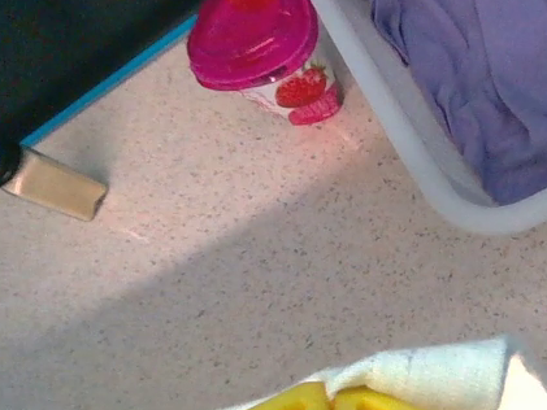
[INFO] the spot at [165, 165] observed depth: 19.6 in
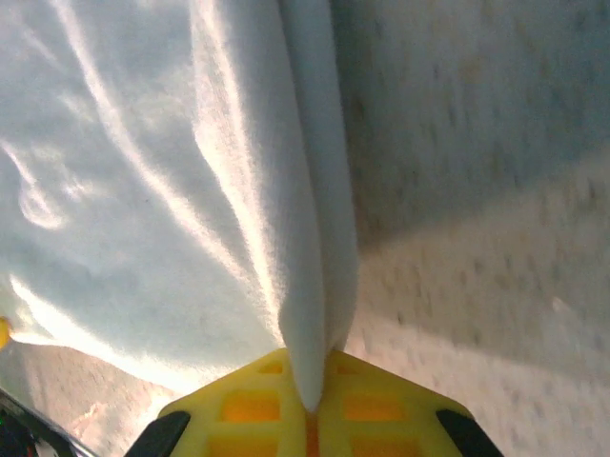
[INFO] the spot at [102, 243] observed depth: 5.7 in
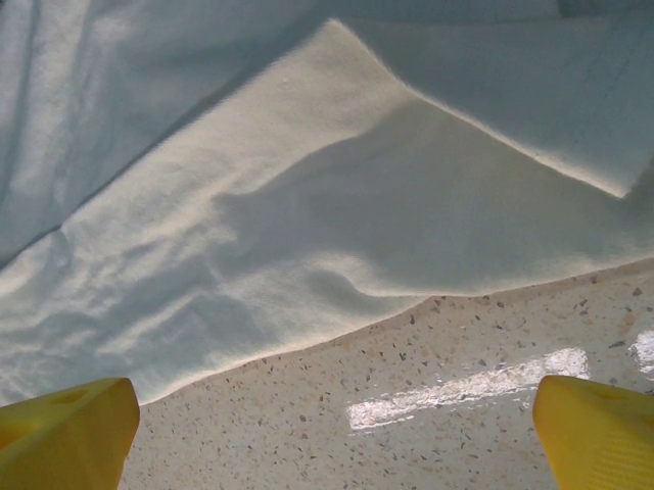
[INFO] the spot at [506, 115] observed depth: 3.9 in
